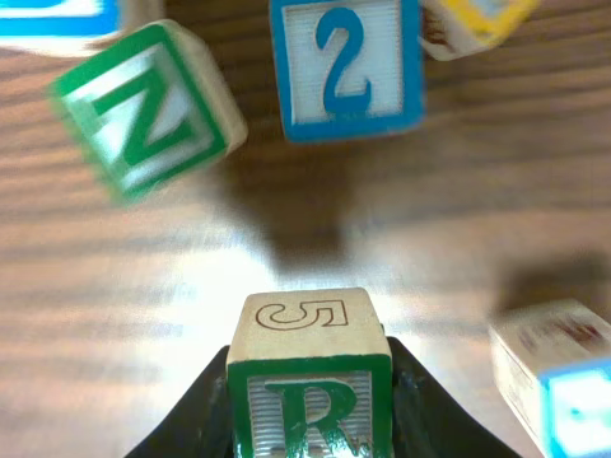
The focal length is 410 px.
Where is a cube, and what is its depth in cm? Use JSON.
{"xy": [154, 118], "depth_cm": 8.7}
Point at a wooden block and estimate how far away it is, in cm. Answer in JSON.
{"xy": [467, 26], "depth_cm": 8.3}
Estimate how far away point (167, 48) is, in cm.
8.3
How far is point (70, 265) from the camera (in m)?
0.129
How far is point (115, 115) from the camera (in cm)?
8.6
